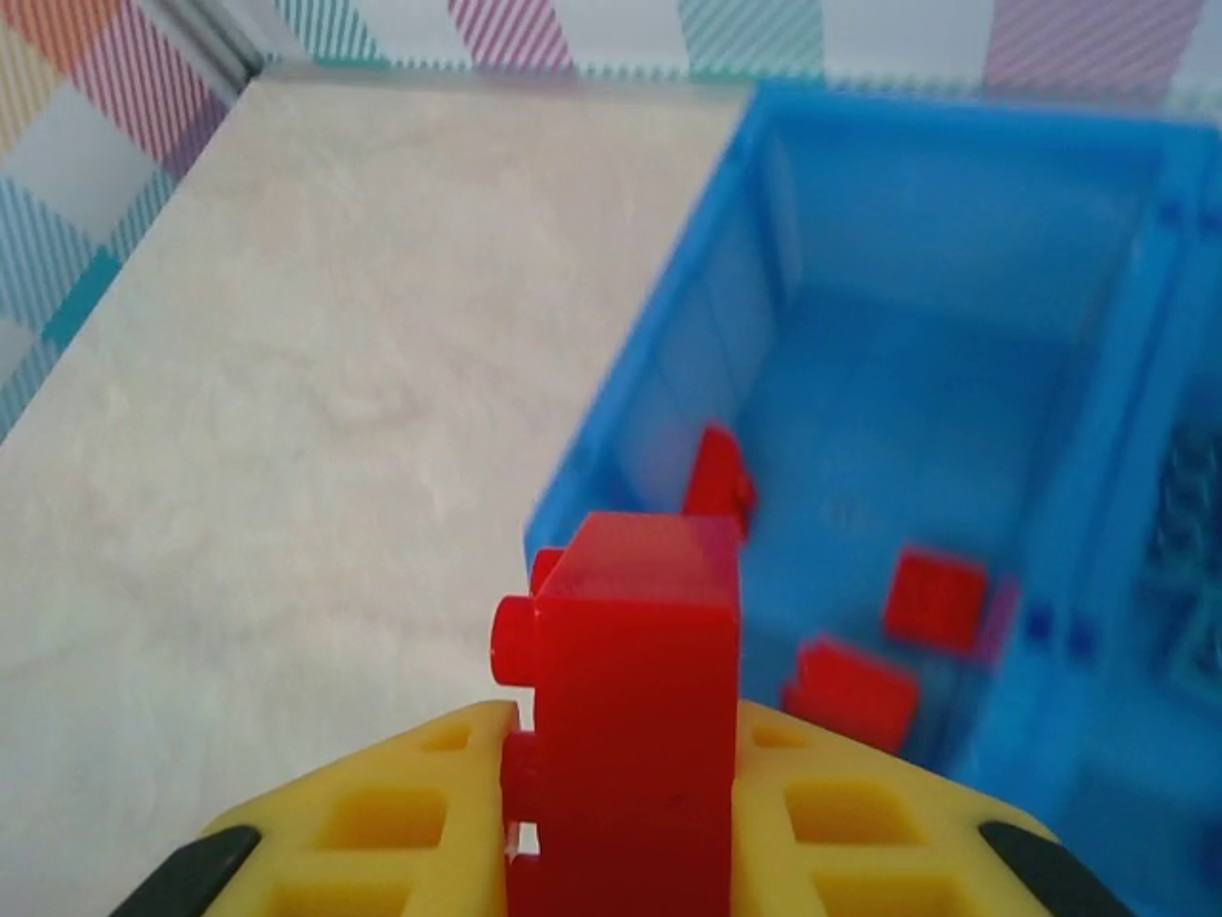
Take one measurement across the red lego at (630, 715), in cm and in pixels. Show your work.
Real size ≈ 1.8 cm
Edge pixels: (533, 715), (736, 715)
Size in the image = 736 − 533 = 203 px
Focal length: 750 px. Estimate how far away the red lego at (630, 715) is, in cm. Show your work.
Depth = focal length × real size ÷ size in the image = 750 × 1.8 ÷ 203 = 6.7 cm
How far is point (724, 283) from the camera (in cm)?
29.9
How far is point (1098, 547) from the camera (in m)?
0.193
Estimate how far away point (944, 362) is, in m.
0.340
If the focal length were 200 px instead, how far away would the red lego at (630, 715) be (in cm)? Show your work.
Depth = focal length × real size ÷ size in the image = 200 × 1.8 ÷ 203 = 1.8 cm
